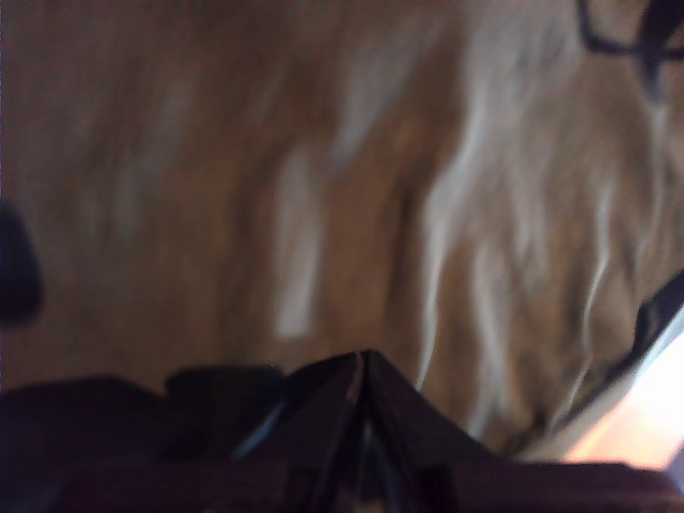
(1) What's the camera's distance to the spot at (537,441)?
[1] 17.0 centimeters
[2] 8.8 centimeters
Solution: [1] 17.0 centimeters
(2) Tell me how far it is between the underwear at pixel (322,192) and the spot at (75,74).
[1] 2.0 centimeters
[2] 5.9 centimeters
[3] 1.1 centimeters
[4] 3.4 centimeters
Solution: [2] 5.9 centimeters
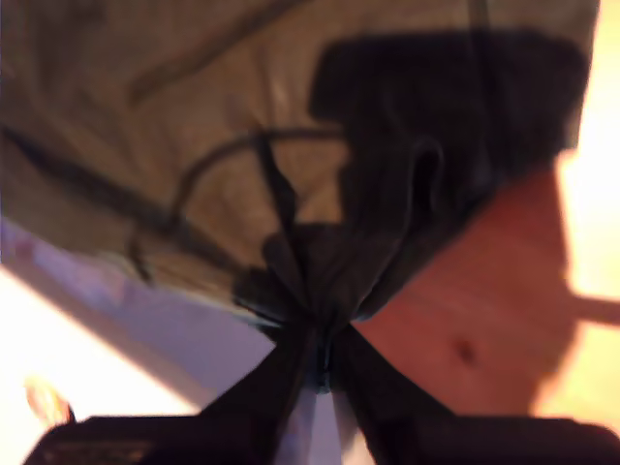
(3) What's the camera's distance to the underwear at pixel (194,115)?
[1] 37.7 centimeters
[2] 10.9 centimeters
[3] 20.3 centimeters
Solution: [3] 20.3 centimeters
(4) Tell me how far it is between the spot at (371,436) and the underwear at pixel (194,115).
[1] 16.8 centimeters
[2] 8.6 centimeters
[3] 63.6 centimeters
[4] 32.7 centimeters
Solution: [1] 16.8 centimeters
